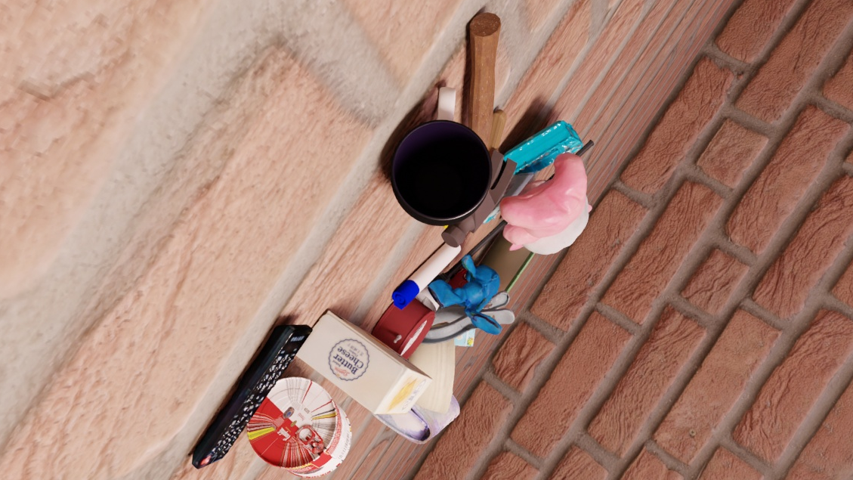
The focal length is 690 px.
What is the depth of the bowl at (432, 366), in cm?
113.2
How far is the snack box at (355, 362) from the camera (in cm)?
77.2
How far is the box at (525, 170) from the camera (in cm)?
99.6
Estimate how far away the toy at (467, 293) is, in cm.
98.5
